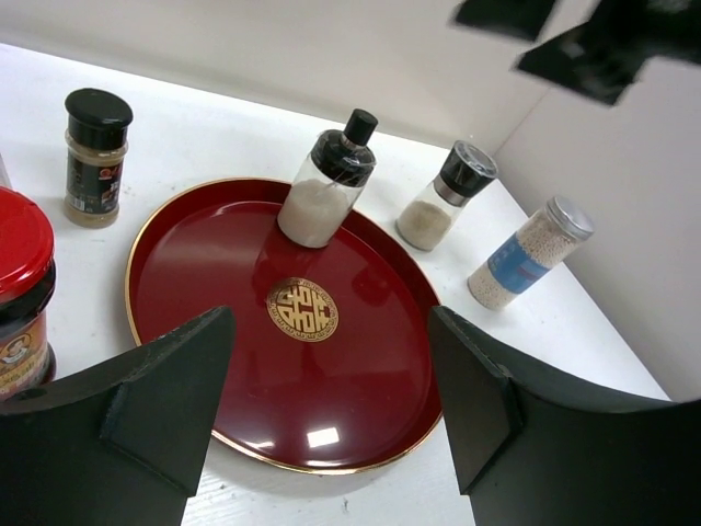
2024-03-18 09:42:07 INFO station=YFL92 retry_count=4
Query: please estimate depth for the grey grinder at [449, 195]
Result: approximately 49.6 cm
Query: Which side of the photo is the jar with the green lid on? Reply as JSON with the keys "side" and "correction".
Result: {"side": "left", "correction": "The jar's lid is red, not green."}
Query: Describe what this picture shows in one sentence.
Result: A round dark-red tray with a gold emblem sits on a white surface with a black-topped bottle of white granules on it and several seasoning containers around it, seen between dark gripper fingers.
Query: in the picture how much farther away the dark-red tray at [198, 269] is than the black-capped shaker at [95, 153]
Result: approximately 6.7 cm
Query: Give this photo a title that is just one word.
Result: Seasonings
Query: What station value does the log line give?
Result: YFL92
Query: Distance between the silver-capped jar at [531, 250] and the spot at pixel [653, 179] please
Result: approximately 36.1 cm
